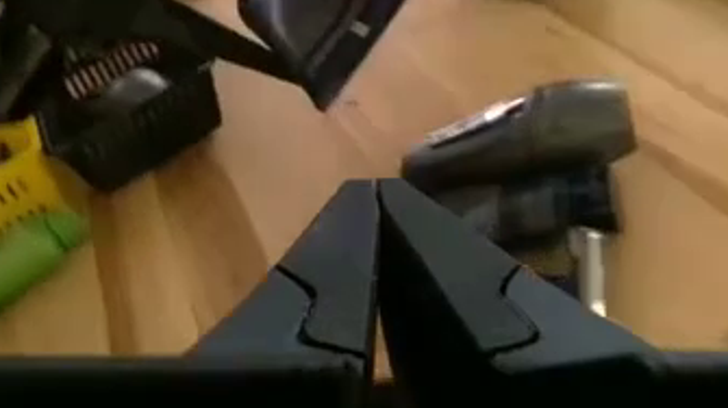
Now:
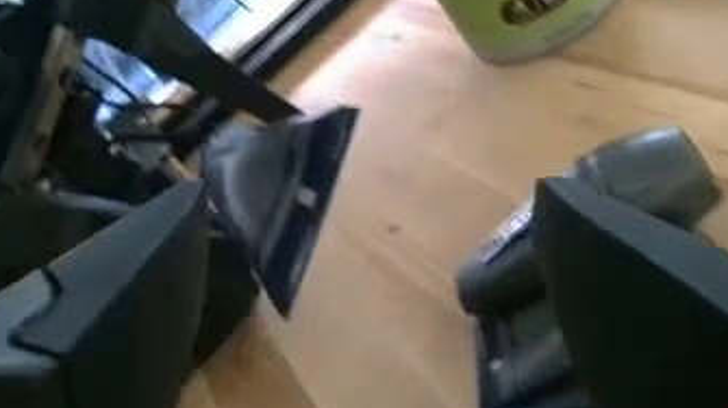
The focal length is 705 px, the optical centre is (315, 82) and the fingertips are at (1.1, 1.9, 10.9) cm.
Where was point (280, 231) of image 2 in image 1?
[329, 51]
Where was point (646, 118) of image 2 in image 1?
[599, 73]
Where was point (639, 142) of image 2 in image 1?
[589, 87]
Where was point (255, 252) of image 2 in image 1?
[301, 63]
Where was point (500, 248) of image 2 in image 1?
[449, 140]
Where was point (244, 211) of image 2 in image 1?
[287, 33]
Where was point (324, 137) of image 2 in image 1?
out of view
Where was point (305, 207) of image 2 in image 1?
[357, 36]
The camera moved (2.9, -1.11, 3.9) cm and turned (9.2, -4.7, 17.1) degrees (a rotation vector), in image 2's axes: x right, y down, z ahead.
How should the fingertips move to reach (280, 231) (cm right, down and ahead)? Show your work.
Same point in image 1: (329, 51)
Lens distortion: small
Corrected for the turn = (329, 51) rotated by (-9.2, 4.7, -17.1) degrees = (394, 152)
Shift in x = 394 - 280 = 114 px
Pixels from centre = 394 - 315 = 79 px
Depth = (focal length * move right - pixels from centre * move ahead) / shift = (705 * 2.9 - 79 * 3.9) / 114 = (2044.5 - 308.1) / 114 = 1736.4 / 114 = 15.2 cm
Right of the camera = (x - centre x) * depth / focal length = (280 - 315) * 15.2 / 705 = -0.8 cm
Down from the camera = (y - centre y) * depth / focal length = (231 - 82) * 15.2 / 705 = 3.2 cm
From the fingertips = (right, down, depth) - fingertips = (-0.8, 3.2, 15.2) - (1.1, 1.9, 10.9) = (-1.9, 1.3, 4.3) cm
If I closed now, would that point be between the fingertips? no
